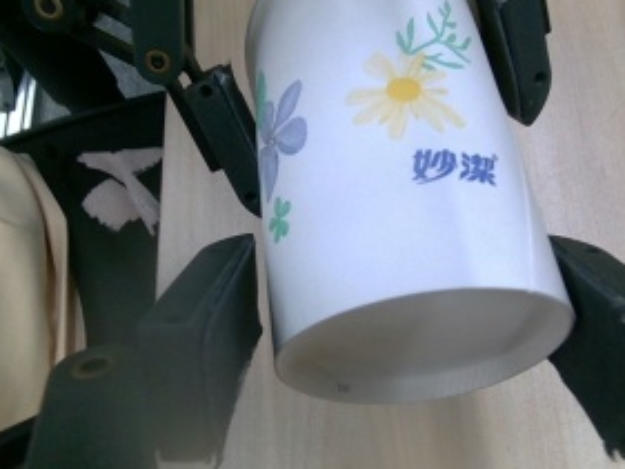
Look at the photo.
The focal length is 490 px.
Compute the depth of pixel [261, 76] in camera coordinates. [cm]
about 8.6 centimetres
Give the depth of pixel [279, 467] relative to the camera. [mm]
about 161 millimetres
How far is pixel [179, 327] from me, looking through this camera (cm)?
about 6.4 centimetres
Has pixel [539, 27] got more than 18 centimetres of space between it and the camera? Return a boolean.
false
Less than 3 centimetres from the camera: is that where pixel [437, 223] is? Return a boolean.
false
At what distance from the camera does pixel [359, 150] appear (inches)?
about 2.6 inches
